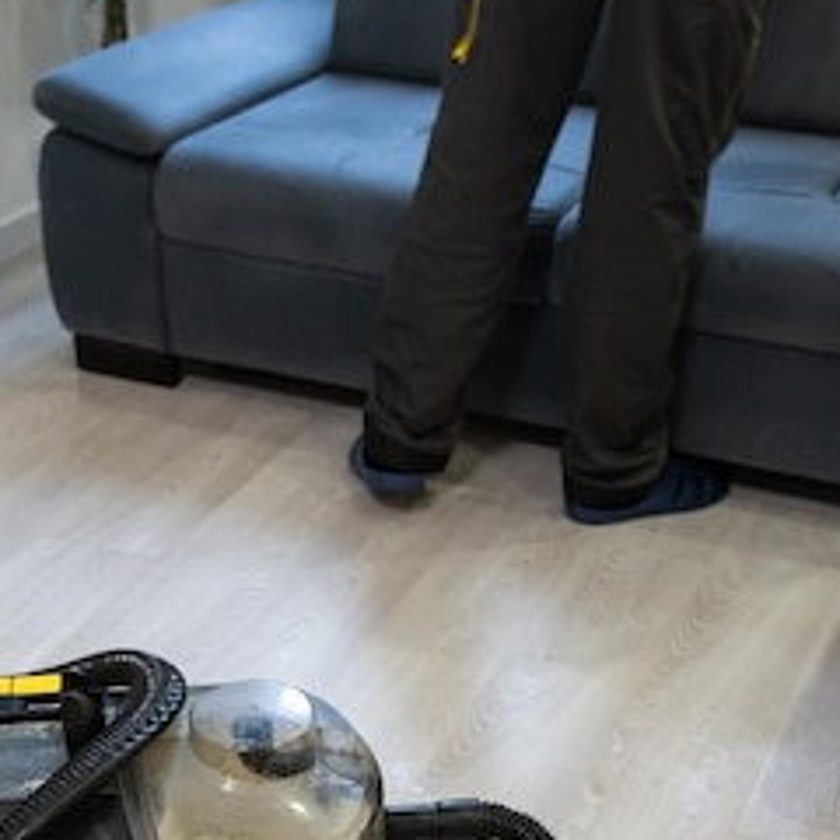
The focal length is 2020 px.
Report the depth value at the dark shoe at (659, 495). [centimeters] 286.8 centimeters
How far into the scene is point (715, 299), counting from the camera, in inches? 106.9 inches
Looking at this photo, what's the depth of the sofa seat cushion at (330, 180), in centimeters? 295.7 centimeters
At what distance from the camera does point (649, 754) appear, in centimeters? 241.2 centimeters
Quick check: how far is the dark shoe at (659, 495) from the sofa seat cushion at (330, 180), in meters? 0.661 meters
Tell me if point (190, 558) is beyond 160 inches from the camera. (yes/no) no
